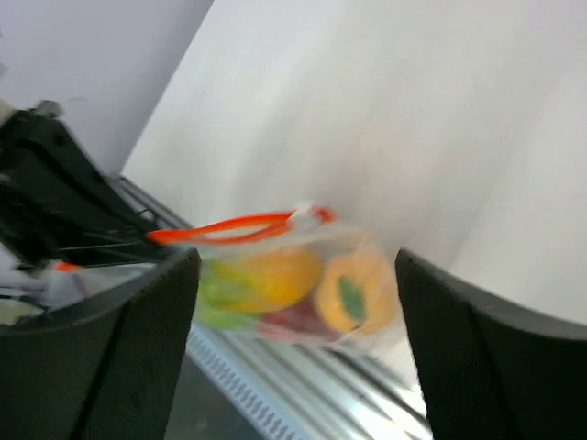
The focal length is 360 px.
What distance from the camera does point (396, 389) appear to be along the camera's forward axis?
1.234 ft

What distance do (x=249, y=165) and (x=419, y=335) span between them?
1.450 feet

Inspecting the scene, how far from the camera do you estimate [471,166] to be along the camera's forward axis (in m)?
0.380

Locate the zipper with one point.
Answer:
[229,227]

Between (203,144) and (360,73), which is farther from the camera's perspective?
(203,144)

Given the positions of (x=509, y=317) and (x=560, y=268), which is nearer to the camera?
(x=509, y=317)

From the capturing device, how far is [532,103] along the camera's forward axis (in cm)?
36.5

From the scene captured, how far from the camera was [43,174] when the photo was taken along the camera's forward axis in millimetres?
220

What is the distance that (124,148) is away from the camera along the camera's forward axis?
79.0 centimetres

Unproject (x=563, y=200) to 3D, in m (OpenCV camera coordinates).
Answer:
(0.253, -0.021, 0.337)

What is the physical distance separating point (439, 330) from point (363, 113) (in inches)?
15.64

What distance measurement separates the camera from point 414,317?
0.378 feet

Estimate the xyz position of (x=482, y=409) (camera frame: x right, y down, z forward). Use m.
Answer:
(0.037, 0.038, 0.072)

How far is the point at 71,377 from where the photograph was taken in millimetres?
64

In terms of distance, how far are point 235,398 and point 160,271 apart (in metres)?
0.408

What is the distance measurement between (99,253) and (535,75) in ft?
1.447

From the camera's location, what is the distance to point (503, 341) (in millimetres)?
64

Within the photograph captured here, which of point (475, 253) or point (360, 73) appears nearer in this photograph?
point (475, 253)
